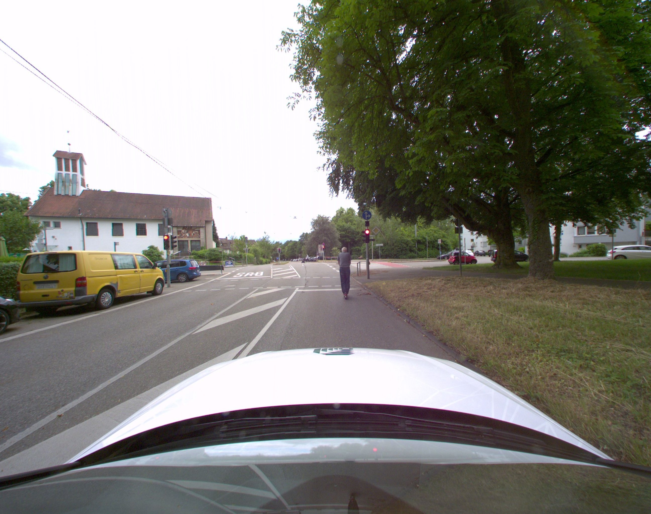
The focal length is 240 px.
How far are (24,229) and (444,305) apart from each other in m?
21.8

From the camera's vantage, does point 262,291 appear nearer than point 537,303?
No

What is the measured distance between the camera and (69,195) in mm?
42175

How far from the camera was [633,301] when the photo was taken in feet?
15.0

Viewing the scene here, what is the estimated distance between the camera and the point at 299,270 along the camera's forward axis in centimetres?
2399

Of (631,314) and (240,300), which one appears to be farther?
(240,300)

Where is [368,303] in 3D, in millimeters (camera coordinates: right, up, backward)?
(1252, -1555, -8039)

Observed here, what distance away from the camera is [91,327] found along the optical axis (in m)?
5.87

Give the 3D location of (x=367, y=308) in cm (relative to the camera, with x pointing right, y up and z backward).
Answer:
(111, -156, -727)

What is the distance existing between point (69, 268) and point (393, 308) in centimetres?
985

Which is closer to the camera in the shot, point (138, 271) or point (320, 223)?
point (138, 271)

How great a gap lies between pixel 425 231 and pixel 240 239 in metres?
57.4

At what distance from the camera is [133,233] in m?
42.9

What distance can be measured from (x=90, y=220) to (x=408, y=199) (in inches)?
2021

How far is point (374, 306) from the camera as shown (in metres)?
7.49

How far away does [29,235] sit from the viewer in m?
14.6

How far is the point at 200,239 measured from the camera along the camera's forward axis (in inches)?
1796

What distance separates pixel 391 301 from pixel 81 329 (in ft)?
25.9

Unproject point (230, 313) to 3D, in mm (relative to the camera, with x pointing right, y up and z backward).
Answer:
(-2820, -1619, -6868)

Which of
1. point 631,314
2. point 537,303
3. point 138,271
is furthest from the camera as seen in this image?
point 138,271

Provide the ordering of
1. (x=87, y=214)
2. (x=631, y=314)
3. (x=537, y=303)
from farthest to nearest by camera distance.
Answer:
(x=87, y=214), (x=537, y=303), (x=631, y=314)

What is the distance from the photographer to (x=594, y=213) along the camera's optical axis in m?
15.1

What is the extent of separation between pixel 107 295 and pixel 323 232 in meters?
47.9
